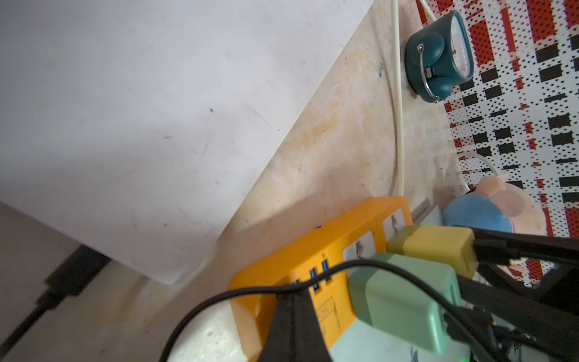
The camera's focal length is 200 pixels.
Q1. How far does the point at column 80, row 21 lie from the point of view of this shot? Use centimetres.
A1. 7.4 cm

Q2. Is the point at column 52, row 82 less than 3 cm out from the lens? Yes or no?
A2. No

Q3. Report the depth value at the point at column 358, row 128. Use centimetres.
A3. 19.7 cm

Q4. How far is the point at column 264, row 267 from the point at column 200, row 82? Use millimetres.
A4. 94 mm

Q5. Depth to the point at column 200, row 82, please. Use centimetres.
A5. 9.6 cm

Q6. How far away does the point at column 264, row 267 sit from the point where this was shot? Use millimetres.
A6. 112 mm

